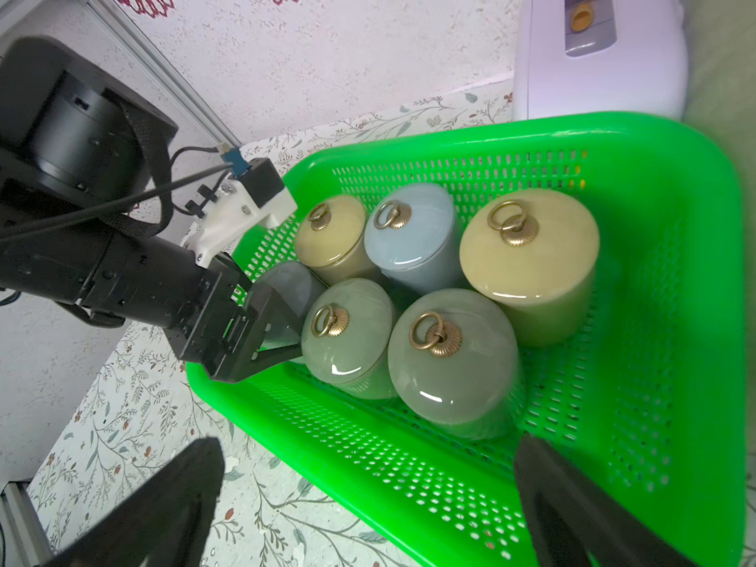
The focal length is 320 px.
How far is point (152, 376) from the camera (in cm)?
49.0
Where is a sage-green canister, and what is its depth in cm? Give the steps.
Location: (345, 333)
Edge pixels: (347, 279), (348, 393)
Size in the image = sqrt((348 - 347)**2 + (393 - 279)**2) = 114 px
Physical size ~ 8.2 cm
Depth = focal length * physical size / size in the image = 320 * 8.2 / 114 = 23.0 cm
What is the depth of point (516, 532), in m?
0.171
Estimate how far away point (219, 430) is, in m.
0.376
